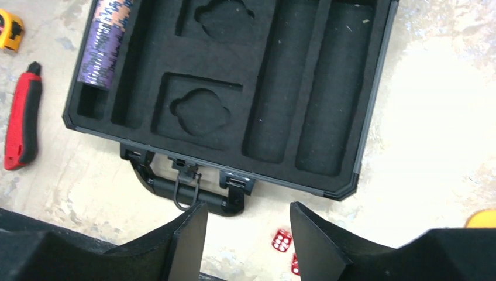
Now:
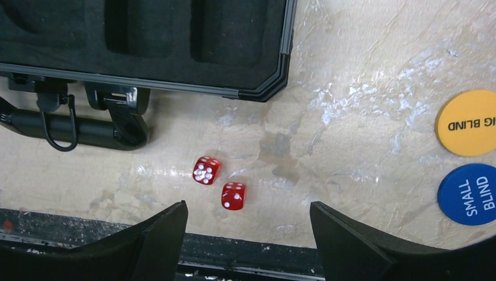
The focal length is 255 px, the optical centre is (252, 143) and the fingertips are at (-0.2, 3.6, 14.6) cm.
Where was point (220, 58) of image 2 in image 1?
[308, 166]
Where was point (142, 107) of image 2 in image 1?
[253, 191]
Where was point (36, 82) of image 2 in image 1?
[190, 166]
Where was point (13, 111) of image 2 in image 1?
[155, 177]
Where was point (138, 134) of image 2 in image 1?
[240, 207]
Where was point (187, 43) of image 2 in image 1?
[294, 157]
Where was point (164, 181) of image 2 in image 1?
[246, 243]
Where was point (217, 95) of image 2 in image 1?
[308, 192]
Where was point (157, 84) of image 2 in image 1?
[269, 179]
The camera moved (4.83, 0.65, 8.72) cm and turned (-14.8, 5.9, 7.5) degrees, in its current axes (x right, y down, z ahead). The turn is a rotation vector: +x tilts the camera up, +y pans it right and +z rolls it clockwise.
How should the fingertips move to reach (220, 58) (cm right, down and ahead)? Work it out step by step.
Match in image 1: (308, 166)
Lens distortion: small
With the camera's turn undone = (308, 166) rotated by (14.8, -5.9, -7.5) degrees = (280, 94)
Disparity in x = 280 − 220 = 60 px
Pixels from centre = 280 − 252 = 28 px
Depth = (focal length × move right − pixels from centre × move ahead) / disparity = (255 × 4.83 − 28 × 8.72) / 60 = (1231.65 − 244.16) / 60 = 987.49 / 60 = 16.5 cm
Right of the camera = (x − centre x) × depth / focal length = (220 − 252) × 16.5 / 255 = -2.1 cm
Down from the camera = (y − centre y) × depth / focal length = (58 − 143) × 16.5 / 255 = -5.5 cm
Offset = (right, down, depth) − fingertips = (-2.1, -5.5, 16.5) − (-0.2, 3.6, 14.6) = (-1.9, -9.1, 1.9) cm
Would the fingertips close on that exact spot? no
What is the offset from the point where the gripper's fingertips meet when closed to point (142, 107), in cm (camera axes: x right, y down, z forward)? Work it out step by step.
Match in image 1: (253, 191)
Lens distortion: small
With the camera's turn undone = (253, 191) rotated by (14.8, -5.9, -7.5) degrees = (229, 126)
Disparity in x = 229 − 142 = 87 px
Pixels from centre = 229 − 252 = -23 px
Depth = (focal length × move right − pixels from centre × move ahead) / disparity = (255 × 4.83 − (-23) × 8.72) / 87 = (1231.65 − (-200.56)) / 87 = 1432.21 / 87 = 16.5 cm
Right of the camera = (x − centre x) × depth / focal length = (142 − 252) × 16.5 / 255 = -7.1 cm
Down from the camera = (y − centre y) × depth / focal length = (107 − 143) × 16.5 / 255 = -2.3 cm
Offset = (right, down, depth) − fingertips = (-7.1, -2.3, 16.5) − (-0.2, 3.6, 14.6) = (-6.9, -5.9, 1.9) cm
Would the fingertips close on that exact spot? no
